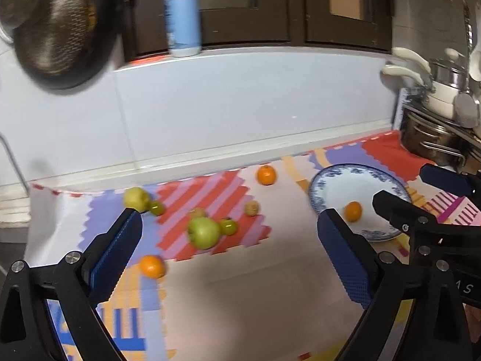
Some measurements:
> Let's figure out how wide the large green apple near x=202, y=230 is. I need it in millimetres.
46 mm
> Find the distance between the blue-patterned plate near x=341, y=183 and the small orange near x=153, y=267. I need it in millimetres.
373 mm
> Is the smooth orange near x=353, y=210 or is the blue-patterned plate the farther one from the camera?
the blue-patterned plate
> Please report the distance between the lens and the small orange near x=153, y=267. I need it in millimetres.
258 mm
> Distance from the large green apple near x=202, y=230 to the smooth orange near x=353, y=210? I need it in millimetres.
241 mm
